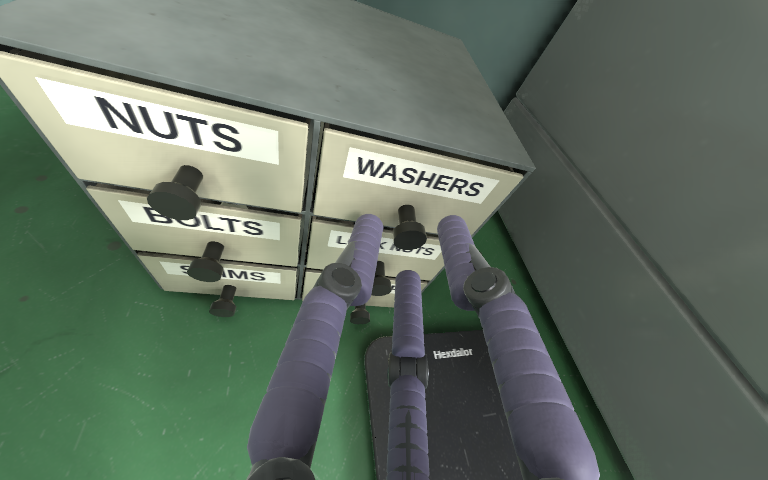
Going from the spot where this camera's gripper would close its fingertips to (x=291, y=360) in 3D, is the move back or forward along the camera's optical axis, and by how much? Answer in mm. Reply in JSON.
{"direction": "back", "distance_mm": 65}

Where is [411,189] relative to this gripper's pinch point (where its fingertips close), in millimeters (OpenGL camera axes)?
(3, 36, -16)

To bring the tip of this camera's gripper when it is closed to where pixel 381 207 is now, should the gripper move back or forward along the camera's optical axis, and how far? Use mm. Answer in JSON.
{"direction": "forward", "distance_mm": 27}

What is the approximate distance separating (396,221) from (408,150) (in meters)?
0.051

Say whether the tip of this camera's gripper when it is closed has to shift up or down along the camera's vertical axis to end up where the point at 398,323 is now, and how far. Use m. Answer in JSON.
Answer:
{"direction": "down", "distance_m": 0.028}

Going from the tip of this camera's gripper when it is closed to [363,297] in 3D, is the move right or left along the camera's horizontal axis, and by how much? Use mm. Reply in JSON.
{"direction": "left", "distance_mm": 19}

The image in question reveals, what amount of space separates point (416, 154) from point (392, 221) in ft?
0.162

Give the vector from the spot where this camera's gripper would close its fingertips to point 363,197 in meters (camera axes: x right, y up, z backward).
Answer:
(-0.023, 0.033, -0.020)

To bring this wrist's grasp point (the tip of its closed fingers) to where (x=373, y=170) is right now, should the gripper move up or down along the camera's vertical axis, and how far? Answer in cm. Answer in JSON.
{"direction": "up", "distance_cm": 4.4}

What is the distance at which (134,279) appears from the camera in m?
0.228

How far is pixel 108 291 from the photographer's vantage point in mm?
217

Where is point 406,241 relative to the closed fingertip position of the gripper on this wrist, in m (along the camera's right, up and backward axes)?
(0.000, 0.008, -0.017)

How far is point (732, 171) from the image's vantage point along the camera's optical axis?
7.39 inches

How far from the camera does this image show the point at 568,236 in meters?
0.297

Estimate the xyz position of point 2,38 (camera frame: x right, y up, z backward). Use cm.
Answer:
(-12.4, 6.5, -8.8)

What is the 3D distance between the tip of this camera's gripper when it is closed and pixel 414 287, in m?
0.017

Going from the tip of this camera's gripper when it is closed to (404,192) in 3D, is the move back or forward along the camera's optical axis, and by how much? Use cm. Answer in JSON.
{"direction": "forward", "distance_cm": 1.8}

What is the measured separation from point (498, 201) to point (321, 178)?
0.328 feet

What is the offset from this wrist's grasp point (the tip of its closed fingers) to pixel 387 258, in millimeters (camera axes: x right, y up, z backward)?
(-10, -4, -71)

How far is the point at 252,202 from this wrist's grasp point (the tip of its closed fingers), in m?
0.091
